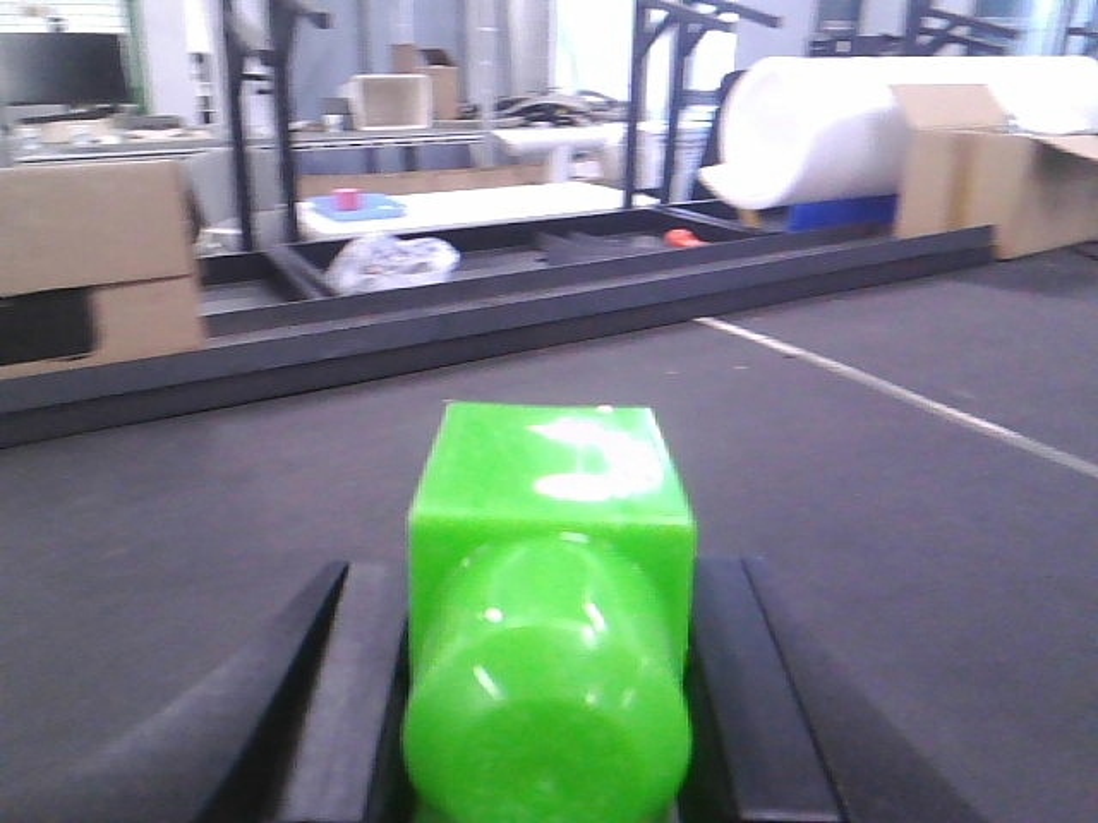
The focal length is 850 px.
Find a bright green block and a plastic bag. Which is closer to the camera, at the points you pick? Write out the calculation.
Bright green block: at (551, 523), depth ≈ 9.5 cm
Plastic bag: at (380, 261), depth ≈ 171.2 cm
Compare the depths: 9.5 < 171.2
Closer to the camera: bright green block
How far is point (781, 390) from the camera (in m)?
1.017
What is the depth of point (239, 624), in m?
0.600
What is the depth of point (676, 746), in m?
0.083
